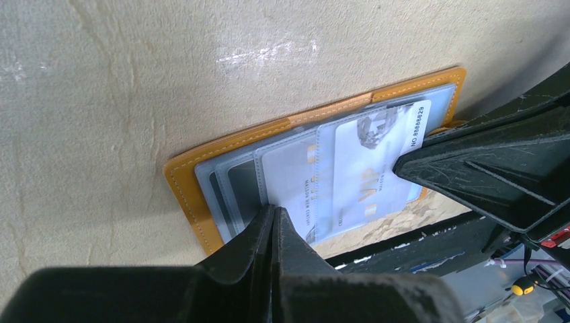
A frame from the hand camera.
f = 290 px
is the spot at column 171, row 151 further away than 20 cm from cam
no

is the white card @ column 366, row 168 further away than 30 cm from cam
no

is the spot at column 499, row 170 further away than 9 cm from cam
yes

